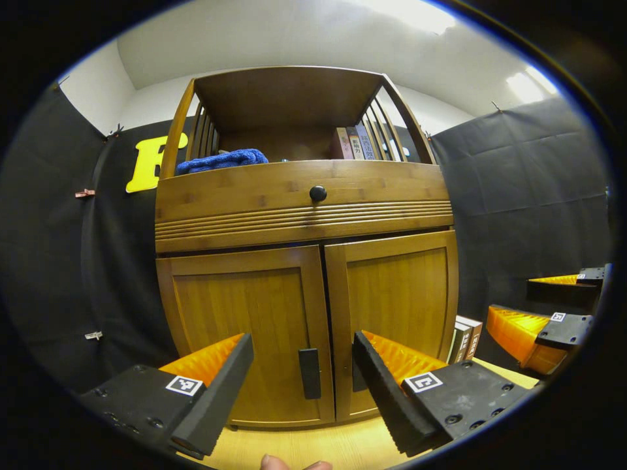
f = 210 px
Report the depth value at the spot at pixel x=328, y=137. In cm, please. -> Approx. 78.2 cm
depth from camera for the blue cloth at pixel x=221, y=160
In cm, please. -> Approx. 36.2 cm
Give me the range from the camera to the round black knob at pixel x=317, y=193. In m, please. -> Approx. 0.315 m
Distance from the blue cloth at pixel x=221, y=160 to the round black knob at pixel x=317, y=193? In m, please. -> Approx. 0.216 m
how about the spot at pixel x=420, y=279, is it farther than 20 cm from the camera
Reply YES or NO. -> YES
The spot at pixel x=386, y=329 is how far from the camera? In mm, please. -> Approx. 334 mm
